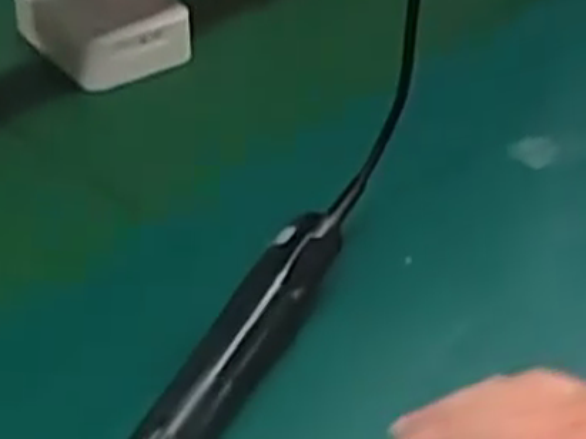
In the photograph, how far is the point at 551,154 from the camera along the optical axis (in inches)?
30.98

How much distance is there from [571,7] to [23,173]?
1.561 ft

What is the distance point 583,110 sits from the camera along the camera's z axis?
83.0 centimetres

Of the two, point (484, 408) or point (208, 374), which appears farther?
point (208, 374)

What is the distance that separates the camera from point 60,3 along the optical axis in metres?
0.883

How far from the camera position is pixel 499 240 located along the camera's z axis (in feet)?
2.461

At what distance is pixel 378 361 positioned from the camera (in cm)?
69.0

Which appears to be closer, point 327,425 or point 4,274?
point 327,425

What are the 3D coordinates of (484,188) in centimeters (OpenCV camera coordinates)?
(13.1, -2.1, 74.9)

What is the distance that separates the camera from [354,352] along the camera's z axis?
26.91 inches

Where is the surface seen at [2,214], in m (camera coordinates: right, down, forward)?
(-0.207, -0.003, 0.805)

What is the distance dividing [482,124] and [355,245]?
13.8cm

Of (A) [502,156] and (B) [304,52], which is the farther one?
(B) [304,52]

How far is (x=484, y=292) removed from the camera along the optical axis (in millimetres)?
735

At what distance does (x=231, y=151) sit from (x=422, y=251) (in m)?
0.272

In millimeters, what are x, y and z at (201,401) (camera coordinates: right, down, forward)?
(-47, 94, 571)

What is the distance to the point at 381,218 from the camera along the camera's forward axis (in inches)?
27.43

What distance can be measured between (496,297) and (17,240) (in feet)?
1.140

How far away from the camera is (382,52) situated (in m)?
1.019

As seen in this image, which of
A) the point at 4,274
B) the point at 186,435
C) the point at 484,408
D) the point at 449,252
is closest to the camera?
the point at 484,408

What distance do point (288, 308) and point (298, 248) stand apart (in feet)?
0.126

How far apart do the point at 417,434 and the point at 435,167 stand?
245 millimetres

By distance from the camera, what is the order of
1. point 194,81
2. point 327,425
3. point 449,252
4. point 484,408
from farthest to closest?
1. point 194,81
2. point 449,252
3. point 327,425
4. point 484,408
